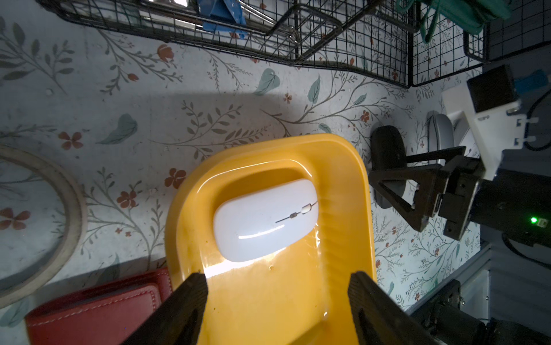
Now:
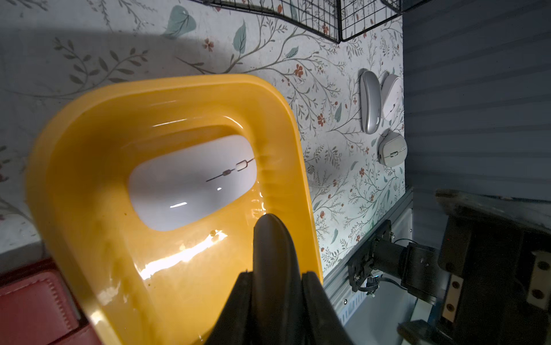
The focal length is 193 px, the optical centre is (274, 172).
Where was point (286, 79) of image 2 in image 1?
[352, 124]
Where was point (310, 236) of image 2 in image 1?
hidden
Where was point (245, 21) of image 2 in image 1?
[320, 75]
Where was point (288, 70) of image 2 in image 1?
[355, 116]
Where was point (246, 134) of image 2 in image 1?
[311, 178]
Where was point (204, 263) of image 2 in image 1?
[260, 297]
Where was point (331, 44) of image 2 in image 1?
[400, 89]
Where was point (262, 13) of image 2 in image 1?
[335, 67]
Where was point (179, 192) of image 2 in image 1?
[252, 230]
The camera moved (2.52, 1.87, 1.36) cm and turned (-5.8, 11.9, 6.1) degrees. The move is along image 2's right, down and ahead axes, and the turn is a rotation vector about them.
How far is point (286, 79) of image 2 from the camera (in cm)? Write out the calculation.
Same point in image 1: (352, 124)
Lens distortion: small, but non-square pixels can throw off triangulation
Depth ≈ 24.5 cm
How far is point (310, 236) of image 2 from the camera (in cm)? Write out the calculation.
Same point in image 1: hidden, so can't triangulate
Depth ≈ 20.1 cm
